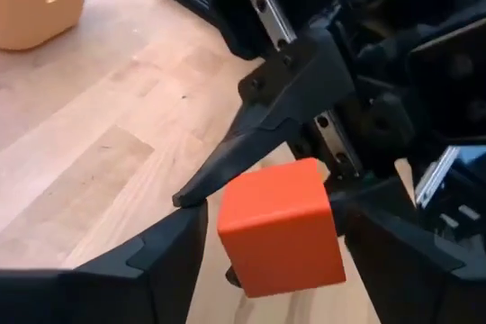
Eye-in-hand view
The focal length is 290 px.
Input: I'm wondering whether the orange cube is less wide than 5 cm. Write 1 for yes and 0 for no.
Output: 1
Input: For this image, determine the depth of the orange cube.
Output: 8.4 cm
